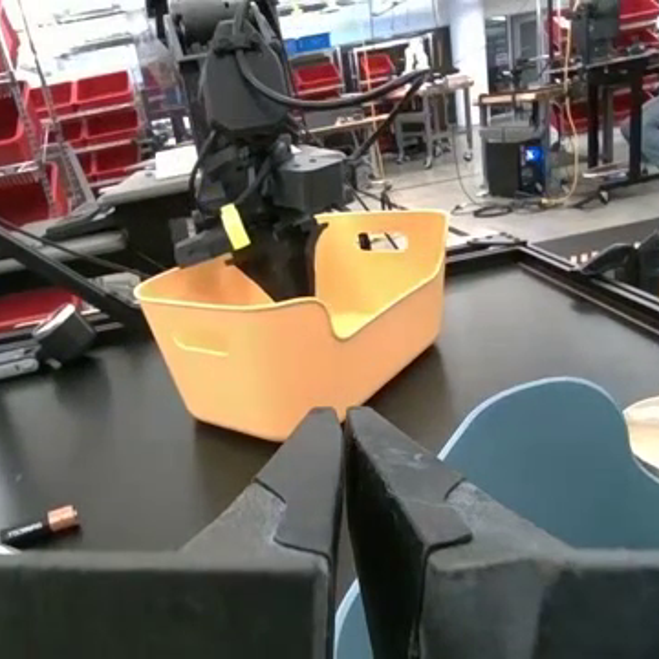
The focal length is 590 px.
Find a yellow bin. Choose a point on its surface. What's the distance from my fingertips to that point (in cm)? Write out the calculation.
Where the fingertips would meet: pixel (332, 432), depth ~ 10.9 cm
Yellow bin: pixel (266, 357), depth ~ 42.5 cm
Forward = object depth - fingertip depth = 42.5 - 10.9 = 31.6 cm
Right of the fingertips ~ -1.7 cm
Down from the fingertips ~ 0.0 cm
Straight-line distance = sqrt(forward**2 + right**2 + down**2) = sqrt(31.6**2 + (-1.7)**2 + 0.0**2) = 31.6 cm
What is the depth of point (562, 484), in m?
0.23
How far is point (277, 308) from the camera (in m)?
0.40
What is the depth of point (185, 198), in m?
1.05
